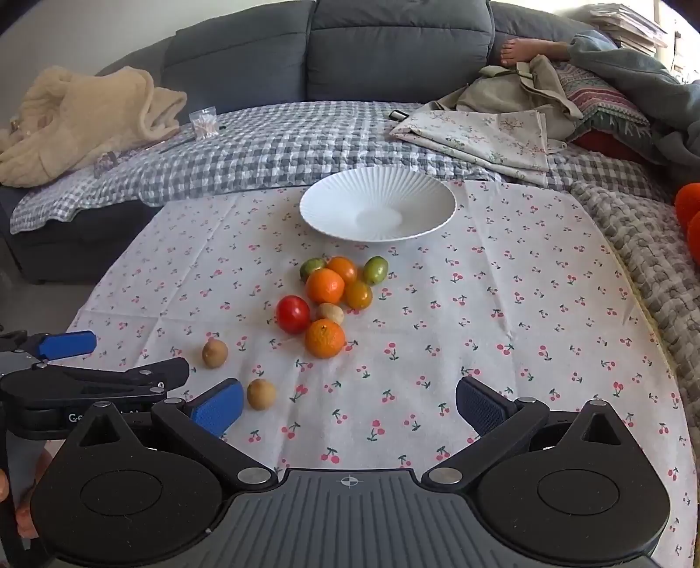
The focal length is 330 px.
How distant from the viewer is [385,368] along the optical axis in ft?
0.954

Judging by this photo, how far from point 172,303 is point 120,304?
0.102 metres

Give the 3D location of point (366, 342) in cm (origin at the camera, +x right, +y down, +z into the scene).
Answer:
(1.5, 4.0, 31.4)

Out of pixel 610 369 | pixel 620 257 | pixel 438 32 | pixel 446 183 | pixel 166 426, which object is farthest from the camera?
pixel 438 32

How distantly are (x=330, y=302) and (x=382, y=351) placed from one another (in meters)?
0.075

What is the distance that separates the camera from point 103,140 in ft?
2.737

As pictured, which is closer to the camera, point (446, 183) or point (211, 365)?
point (211, 365)

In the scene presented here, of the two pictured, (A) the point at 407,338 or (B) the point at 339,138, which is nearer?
(A) the point at 407,338

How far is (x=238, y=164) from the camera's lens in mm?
567

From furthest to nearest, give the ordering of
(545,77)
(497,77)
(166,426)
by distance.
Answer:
(497,77), (545,77), (166,426)

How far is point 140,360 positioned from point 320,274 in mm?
233

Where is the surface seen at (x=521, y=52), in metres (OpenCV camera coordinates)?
(0.466, -0.683, 0.601)

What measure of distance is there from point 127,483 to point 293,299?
0.276 m

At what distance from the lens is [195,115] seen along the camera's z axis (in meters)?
0.658

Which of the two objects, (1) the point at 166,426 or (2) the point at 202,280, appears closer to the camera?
(1) the point at 166,426

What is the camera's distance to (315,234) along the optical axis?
447 mm

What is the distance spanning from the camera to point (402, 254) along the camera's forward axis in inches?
16.06

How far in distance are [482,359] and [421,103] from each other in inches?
33.29

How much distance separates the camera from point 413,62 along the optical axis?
2.508ft

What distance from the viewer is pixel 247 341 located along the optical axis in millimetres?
329

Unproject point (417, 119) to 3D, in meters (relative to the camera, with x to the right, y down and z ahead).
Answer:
(0.141, -0.387, 0.606)

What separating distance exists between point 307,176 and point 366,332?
35.2cm

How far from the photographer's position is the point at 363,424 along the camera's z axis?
254 mm
